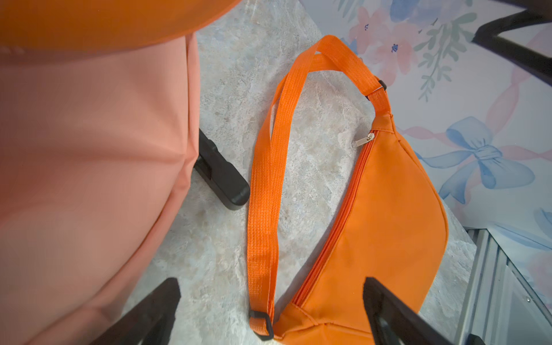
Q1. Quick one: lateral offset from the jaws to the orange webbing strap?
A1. Right 0.102 m.

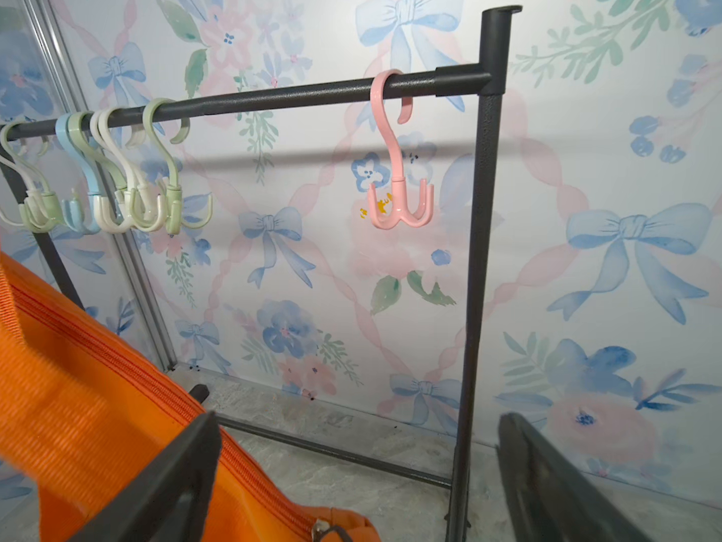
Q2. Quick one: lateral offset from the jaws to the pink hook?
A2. Right 0.036 m.

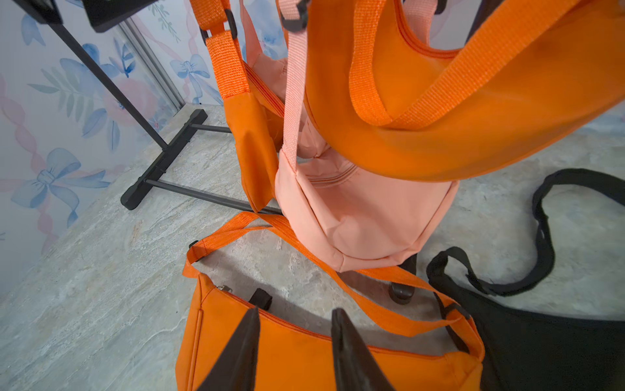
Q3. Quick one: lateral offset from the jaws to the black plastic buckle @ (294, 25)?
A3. Left 0.004 m.

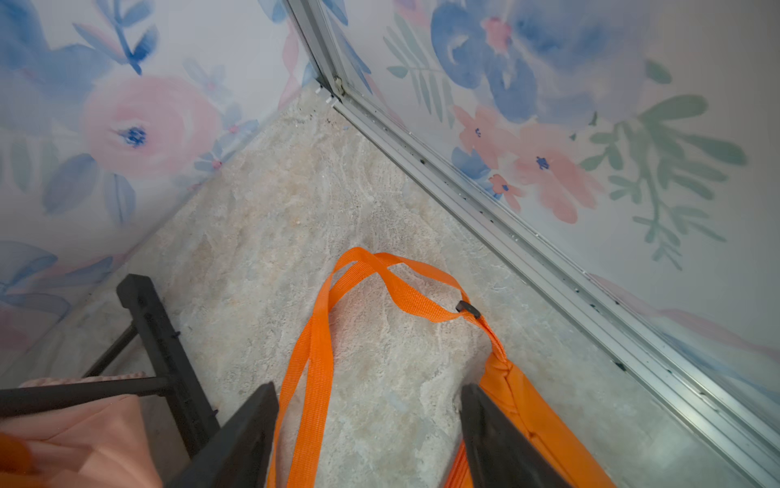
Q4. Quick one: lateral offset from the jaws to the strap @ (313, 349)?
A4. Left 0.062 m.

